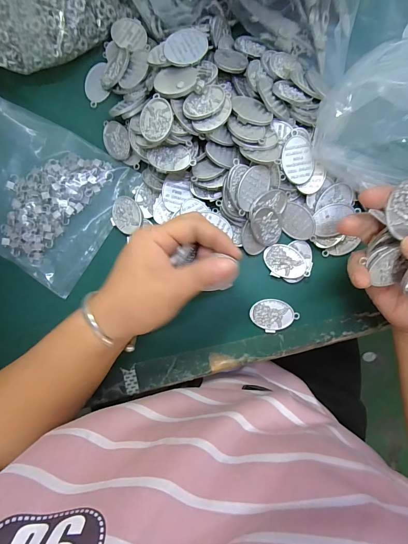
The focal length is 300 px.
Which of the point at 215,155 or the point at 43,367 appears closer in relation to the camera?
the point at 43,367

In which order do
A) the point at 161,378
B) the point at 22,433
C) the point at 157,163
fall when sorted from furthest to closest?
the point at 161,378
the point at 157,163
the point at 22,433

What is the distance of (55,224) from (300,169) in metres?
0.249

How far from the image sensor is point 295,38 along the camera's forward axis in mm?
299

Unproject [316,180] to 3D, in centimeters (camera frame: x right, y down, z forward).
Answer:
(10.6, -8.6, 27.9)

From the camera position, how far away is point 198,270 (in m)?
0.213

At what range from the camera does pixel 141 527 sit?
5.91 inches

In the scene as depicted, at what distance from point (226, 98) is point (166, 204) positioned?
109 mm

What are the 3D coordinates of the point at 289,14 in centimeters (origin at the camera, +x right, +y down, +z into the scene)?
(8.4, -25.3, 29.3)

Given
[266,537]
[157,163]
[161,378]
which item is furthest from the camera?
[161,378]

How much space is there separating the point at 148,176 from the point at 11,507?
0.266 metres

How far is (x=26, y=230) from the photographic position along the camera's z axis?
1.003 ft

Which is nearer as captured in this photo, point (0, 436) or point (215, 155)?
point (0, 436)

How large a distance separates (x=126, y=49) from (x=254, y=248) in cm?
23.4

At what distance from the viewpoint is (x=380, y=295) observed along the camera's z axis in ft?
0.803

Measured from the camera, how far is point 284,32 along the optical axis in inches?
11.58

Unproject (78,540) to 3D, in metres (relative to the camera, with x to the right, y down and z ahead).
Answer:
(-0.058, 0.124, 0.138)

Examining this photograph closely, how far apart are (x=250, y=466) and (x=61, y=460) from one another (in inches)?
4.73

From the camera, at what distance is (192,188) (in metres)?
0.289

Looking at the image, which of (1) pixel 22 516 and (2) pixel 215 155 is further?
(2) pixel 215 155

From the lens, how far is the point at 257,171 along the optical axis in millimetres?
269

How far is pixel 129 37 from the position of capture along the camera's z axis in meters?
0.299

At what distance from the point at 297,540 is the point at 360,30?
42.6 centimetres
